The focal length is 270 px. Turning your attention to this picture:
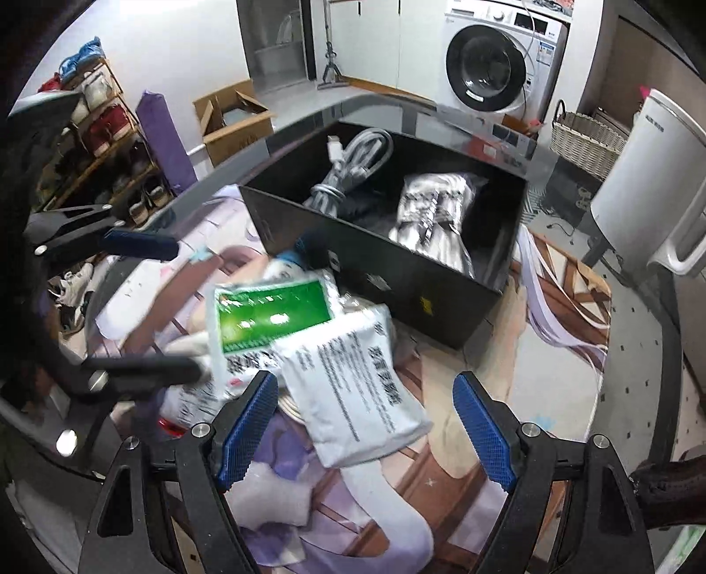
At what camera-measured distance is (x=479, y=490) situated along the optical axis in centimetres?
12.9

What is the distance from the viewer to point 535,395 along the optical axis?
0.157m

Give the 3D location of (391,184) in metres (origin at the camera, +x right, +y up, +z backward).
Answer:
(0.024, 0.114, -0.235)

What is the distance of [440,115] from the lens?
16.88 inches

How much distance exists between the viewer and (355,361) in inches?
5.82

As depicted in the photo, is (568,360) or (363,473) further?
(568,360)

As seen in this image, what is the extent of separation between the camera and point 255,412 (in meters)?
0.087

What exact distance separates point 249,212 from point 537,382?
0.245 m

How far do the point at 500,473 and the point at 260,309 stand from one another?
5.77 inches

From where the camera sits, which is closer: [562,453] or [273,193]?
[562,453]

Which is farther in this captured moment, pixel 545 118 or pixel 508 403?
pixel 545 118

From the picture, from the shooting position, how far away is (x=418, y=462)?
0.465 feet

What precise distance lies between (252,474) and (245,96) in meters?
1.562

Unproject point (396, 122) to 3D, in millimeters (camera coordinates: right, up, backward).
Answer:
(64, 392, -479)

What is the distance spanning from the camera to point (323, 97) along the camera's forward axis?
5.067 feet

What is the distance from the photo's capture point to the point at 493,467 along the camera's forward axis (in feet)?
0.224

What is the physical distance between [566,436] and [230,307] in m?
0.246

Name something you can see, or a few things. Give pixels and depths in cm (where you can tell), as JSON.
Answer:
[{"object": "shoe rack", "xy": [97, 146]}, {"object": "white printed packet", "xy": [353, 375], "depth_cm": 14.6}, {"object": "cardboard box", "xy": [234, 124], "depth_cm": 88.3}, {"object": "green packet", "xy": [269, 316], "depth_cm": 15.4}, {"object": "black box", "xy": [397, 274], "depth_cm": 14.6}, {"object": "wicker basket", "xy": [583, 137]}]
